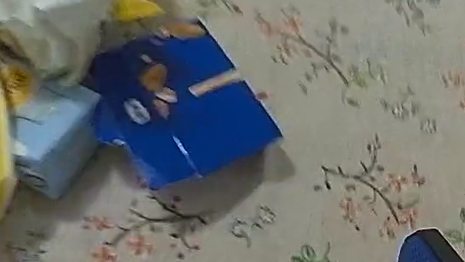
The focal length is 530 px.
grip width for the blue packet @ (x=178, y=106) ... 78 millimetres.
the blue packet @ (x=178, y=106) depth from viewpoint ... 258 millimetres.
